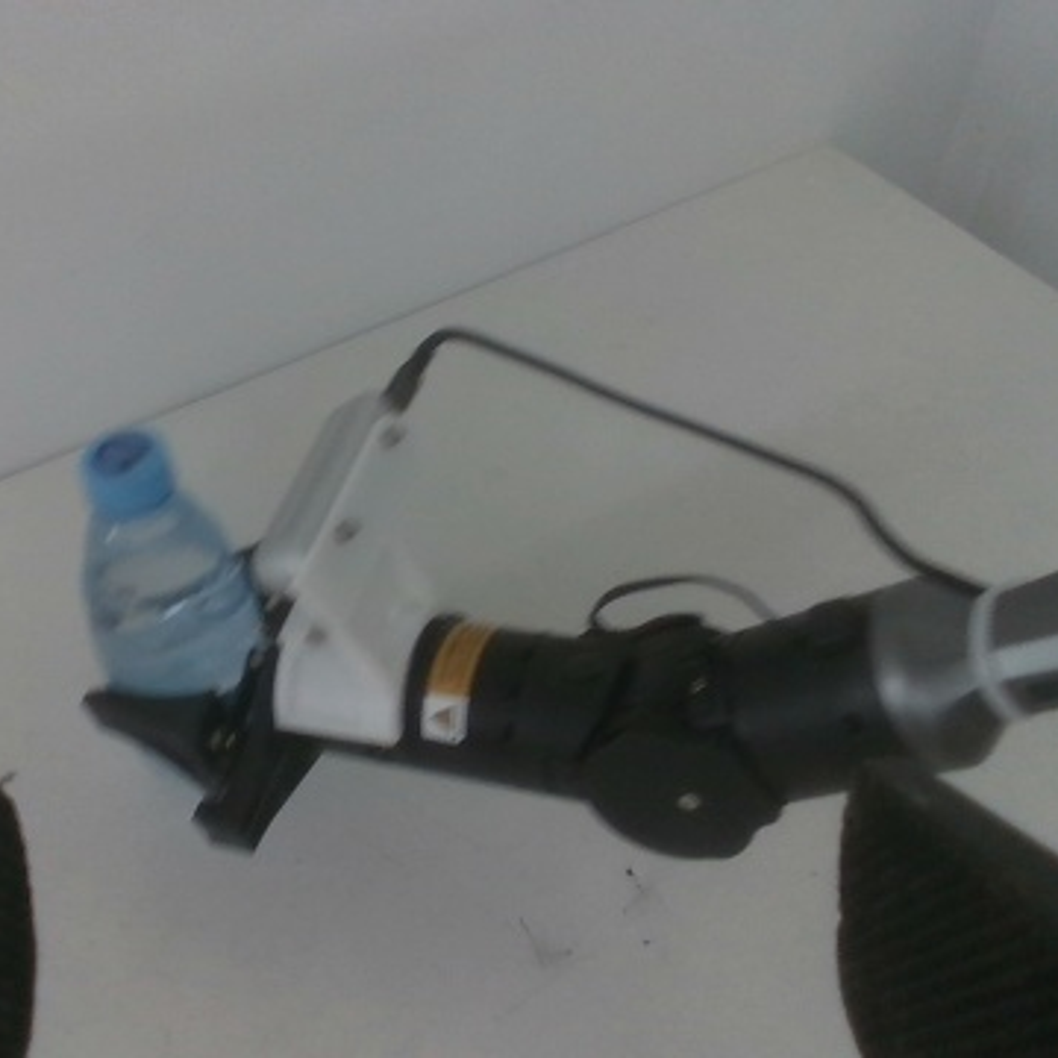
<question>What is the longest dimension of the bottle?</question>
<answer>It comes to about 9.8 cm.</answer>
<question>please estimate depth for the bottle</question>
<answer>Depth: 45.5 cm.</answer>
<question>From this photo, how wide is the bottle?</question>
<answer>That'd be about 5.2 cm.</answer>
